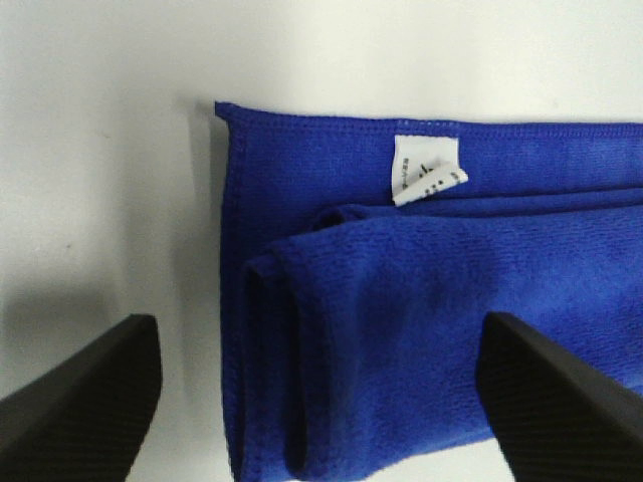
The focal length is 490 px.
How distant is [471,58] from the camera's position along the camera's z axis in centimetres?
17.8

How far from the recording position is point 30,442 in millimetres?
68

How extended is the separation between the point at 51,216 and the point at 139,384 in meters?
0.055

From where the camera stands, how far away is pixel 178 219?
0.144m

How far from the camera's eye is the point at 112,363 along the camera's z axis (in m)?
0.094

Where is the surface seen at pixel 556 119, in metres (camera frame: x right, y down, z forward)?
(0.092, -0.038, 0.194)

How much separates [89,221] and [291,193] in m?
0.058

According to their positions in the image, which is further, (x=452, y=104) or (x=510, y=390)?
(x=452, y=104)

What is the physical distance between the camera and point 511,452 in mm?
105

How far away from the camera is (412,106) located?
0.171 meters

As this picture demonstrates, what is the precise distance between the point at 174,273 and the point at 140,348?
0.041 m

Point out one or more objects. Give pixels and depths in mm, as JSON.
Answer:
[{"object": "white tag", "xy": [421, 169], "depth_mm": 173}]

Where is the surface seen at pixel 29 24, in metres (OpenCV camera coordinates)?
(-0.075, -0.050, 0.129)

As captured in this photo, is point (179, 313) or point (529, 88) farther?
point (529, 88)

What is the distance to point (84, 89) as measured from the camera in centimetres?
13.4

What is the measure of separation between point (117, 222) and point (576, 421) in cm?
11.8

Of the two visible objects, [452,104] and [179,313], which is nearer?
[179,313]

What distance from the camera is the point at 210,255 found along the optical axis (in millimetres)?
149
